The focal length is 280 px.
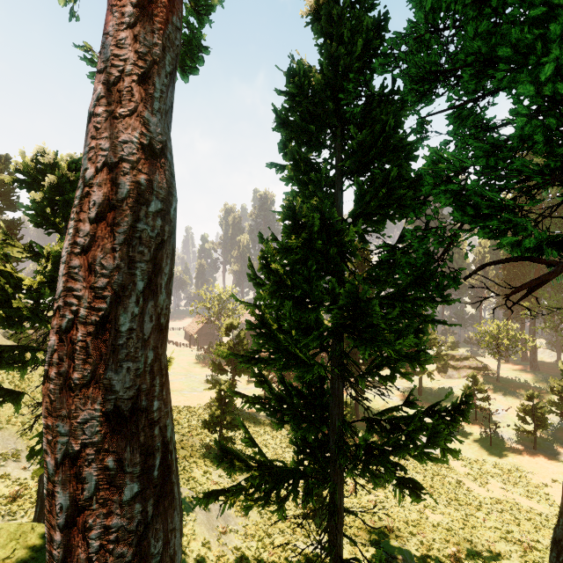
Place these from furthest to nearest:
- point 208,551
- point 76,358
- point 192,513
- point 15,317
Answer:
point 192,513
point 208,551
point 15,317
point 76,358

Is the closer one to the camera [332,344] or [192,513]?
[332,344]

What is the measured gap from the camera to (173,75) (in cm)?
476

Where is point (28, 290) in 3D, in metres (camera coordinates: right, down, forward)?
(-9.98, 0.36, 11.11)

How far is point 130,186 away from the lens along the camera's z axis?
3738mm

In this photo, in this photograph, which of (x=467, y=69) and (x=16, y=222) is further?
(x=16, y=222)

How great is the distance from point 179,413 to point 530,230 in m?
32.9

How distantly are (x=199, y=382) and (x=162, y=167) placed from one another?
47.6 m

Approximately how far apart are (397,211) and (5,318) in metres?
14.5

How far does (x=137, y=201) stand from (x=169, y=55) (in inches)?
109

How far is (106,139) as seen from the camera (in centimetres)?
379

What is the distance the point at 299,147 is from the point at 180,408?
31.0m

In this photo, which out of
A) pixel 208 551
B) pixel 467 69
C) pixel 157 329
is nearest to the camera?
pixel 157 329

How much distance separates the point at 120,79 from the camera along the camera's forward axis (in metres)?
4.11

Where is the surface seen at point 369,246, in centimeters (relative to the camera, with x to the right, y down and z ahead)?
(1186, -471, 3816)

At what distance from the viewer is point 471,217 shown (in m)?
5.62

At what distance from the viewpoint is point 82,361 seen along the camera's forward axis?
3320mm

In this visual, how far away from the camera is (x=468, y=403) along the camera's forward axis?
28.4ft

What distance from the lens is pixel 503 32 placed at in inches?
237

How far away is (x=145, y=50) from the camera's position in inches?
170

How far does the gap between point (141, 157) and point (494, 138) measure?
788 cm

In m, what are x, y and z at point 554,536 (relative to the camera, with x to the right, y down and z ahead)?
(7.85, 7.32, 8.09)

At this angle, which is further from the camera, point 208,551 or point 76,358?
point 208,551
